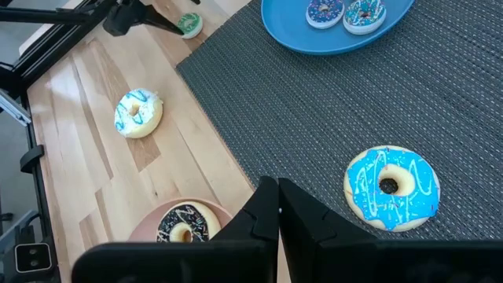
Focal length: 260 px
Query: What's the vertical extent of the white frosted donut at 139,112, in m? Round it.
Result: 0.03 m
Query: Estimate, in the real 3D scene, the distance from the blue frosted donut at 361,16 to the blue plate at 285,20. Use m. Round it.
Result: 0.11 m
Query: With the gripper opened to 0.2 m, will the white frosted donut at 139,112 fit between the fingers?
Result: Yes
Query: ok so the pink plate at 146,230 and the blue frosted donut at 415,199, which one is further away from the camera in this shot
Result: The pink plate
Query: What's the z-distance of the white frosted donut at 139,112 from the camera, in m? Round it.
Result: 0.39 m
